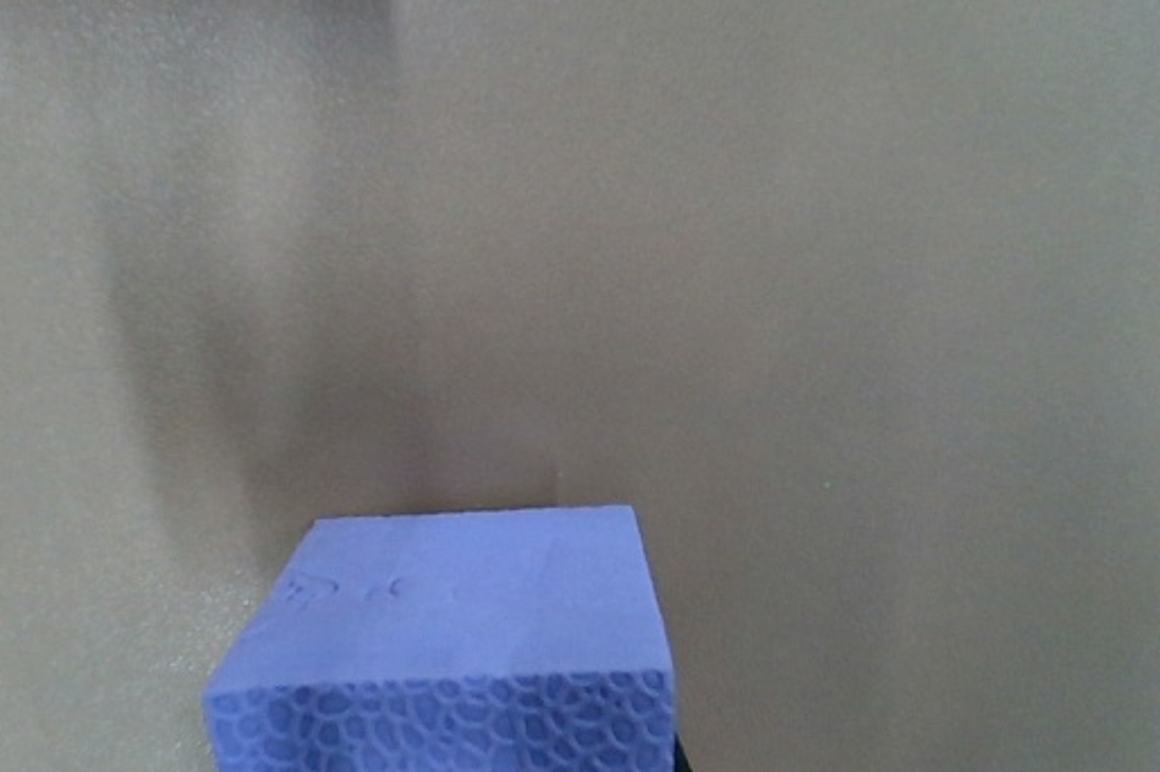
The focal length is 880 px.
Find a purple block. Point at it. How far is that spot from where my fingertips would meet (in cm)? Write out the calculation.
Where the fingertips would meet: pixel (473, 745), depth ≈ 16.4 cm
Purple block: pixel (443, 705), depth ≈ 11.1 cm
Forward = object depth - fingertip depth = 11.1 - 16.4 = -5.3 cm
Right of the fingertips ≈ 0.0 cm
Down from the fingertips ≈ -2.4 cm
Total distance = √(forward² + right² + down²) = √((-5.3)² + 0.0² + (-2.4)²) = 5.8 cm
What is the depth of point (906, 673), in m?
0.19
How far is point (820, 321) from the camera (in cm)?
16.7
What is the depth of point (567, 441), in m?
0.17
